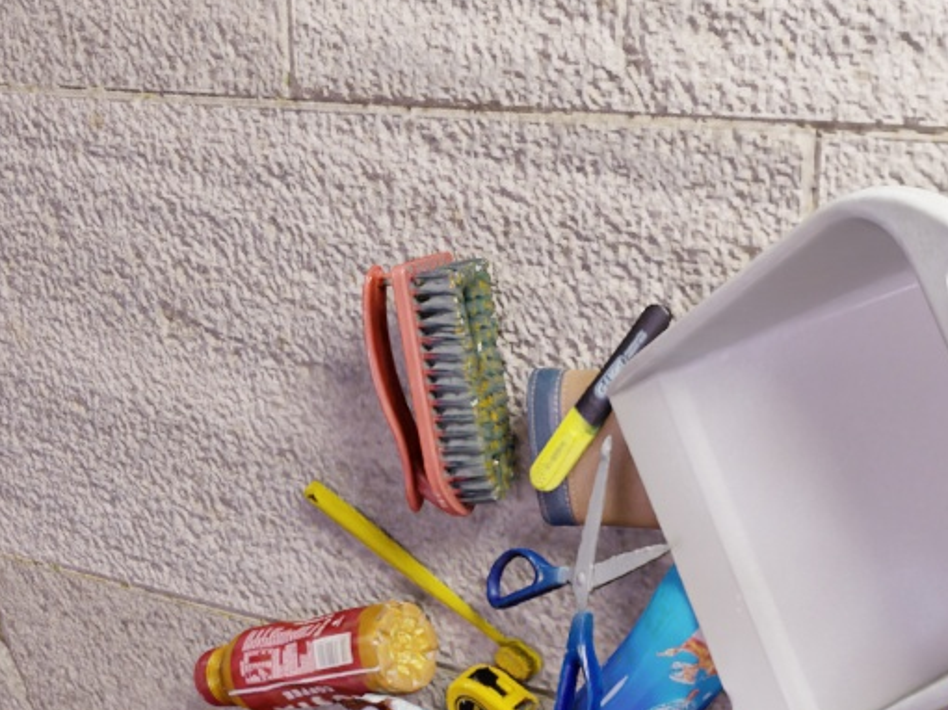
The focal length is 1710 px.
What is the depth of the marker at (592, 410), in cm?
88.2
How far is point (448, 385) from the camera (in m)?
0.917
